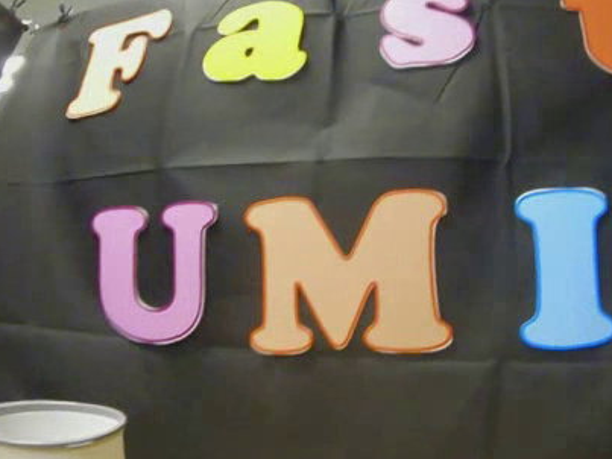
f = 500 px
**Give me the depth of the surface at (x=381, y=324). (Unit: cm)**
It's about 70.2 cm away.

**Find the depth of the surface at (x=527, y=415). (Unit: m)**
The surface at (x=527, y=415) sits about 0.616 m away.

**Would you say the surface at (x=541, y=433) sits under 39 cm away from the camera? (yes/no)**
No

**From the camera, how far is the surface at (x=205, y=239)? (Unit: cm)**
I'd say 80.8 cm.

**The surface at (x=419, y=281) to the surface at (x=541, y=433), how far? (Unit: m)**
approx 0.312 m

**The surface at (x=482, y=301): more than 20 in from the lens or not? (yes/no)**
Yes

